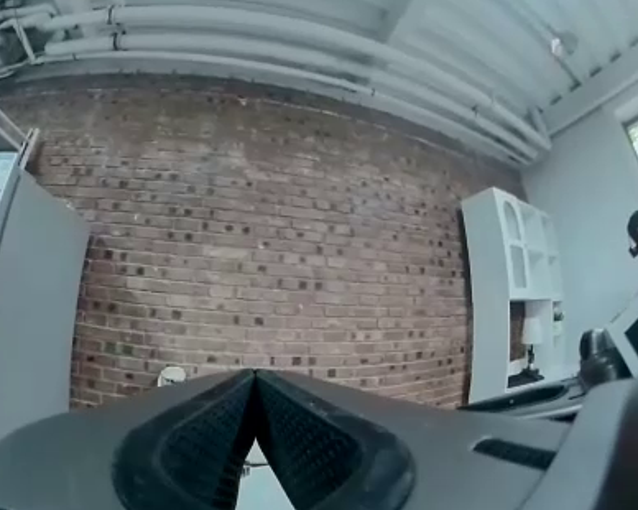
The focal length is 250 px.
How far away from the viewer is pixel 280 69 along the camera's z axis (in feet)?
3.838

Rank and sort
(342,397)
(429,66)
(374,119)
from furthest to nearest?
(374,119)
(429,66)
(342,397)

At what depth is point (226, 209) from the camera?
3.465 ft

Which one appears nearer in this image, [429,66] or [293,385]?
[293,385]

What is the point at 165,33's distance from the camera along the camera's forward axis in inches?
33.25

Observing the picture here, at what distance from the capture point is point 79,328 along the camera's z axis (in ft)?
2.280

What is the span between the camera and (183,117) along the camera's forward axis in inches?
41.74

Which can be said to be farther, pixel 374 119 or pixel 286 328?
pixel 374 119

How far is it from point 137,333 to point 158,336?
0.093 metres

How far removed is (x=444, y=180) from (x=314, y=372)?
149.8 centimetres

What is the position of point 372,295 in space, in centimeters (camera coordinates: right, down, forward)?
(26.9, 19.9, 126.7)

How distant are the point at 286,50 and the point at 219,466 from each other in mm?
1542

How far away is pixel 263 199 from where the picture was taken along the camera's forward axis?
113.9 cm

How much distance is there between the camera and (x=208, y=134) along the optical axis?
1095 millimetres

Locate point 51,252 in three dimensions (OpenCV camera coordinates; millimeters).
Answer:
(-821, -6, 490)

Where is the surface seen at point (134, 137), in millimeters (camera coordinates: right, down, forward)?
(-887, -607, 935)

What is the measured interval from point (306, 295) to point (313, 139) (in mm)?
856

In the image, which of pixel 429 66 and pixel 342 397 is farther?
pixel 429 66

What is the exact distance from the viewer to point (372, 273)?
129.1cm

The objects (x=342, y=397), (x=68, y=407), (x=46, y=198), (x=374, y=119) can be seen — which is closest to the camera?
(x=342, y=397)

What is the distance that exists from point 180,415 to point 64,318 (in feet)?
3.331

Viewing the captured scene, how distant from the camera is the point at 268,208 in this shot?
114.0cm

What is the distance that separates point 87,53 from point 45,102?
419mm
